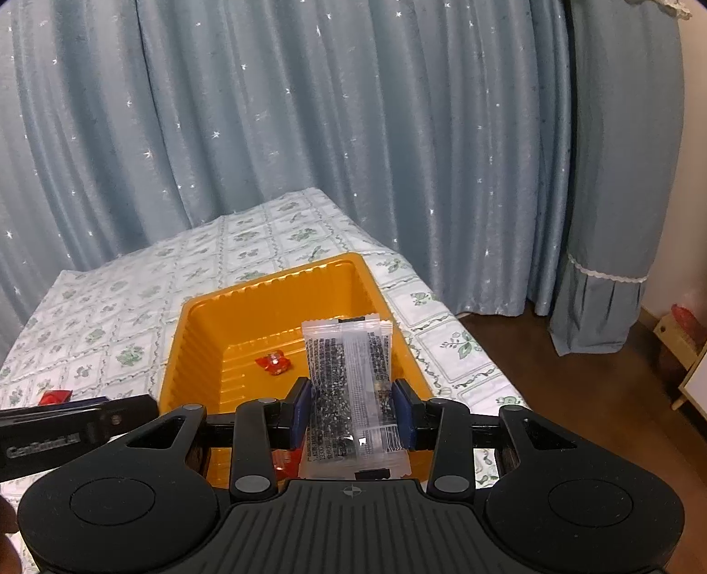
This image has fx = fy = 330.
What distance separates pixel (157, 483) from the camera, in cm? Tell me briefly.
Somewhere near 4.9 cm.
What's the as-the-crow-flies distance from pixel (455, 420) to pixel (545, 136), in cm? Tell me briefly.
Close to 121.3 cm.
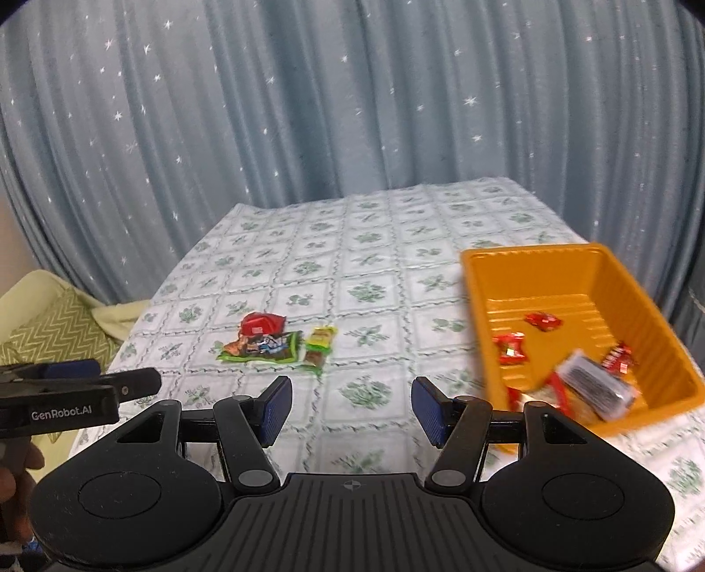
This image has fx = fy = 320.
What distance separates pixel (323, 126) from the camera, in cm? Tell me briefly.
Somewhere near 78.1 cm.
What's the as-the-crow-flies distance from pixel (136, 391) to pixel (162, 311), in cm? Tell me briefly.
Close to 42.1 cm.
